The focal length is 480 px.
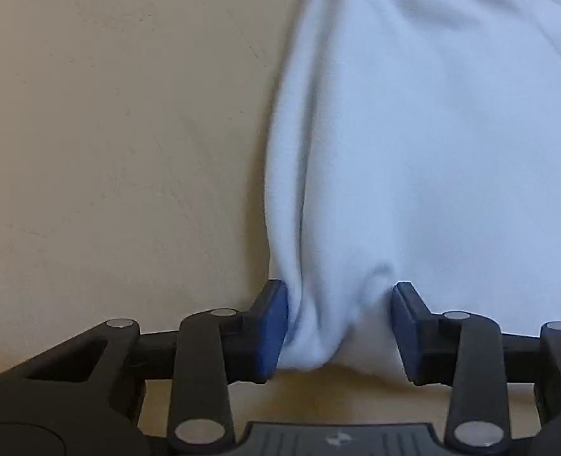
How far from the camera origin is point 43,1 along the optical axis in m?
0.182

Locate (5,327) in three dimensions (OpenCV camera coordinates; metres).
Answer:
(-0.104, 0.039, 0.156)

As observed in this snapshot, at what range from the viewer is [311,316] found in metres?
0.157

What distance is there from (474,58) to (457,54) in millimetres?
10

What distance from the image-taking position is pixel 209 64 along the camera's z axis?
19.9 centimetres

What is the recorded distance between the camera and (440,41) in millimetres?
198

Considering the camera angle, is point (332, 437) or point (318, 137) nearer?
point (332, 437)

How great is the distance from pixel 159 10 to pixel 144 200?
0.089 meters

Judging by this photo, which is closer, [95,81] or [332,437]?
[332,437]

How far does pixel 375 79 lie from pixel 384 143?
0.028 m

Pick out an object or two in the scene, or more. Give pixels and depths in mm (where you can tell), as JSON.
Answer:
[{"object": "small white garment", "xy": [457, 135]}, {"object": "beige table", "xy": [69, 40], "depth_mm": 183}]

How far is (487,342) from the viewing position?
9.2 cm

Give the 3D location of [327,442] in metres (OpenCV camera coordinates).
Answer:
(0.006, 0.031, 0.063)

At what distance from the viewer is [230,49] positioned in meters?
0.203

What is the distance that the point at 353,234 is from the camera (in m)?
0.163

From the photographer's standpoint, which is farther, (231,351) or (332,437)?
(231,351)

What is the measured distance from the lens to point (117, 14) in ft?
0.626

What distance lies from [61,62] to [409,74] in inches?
5.91
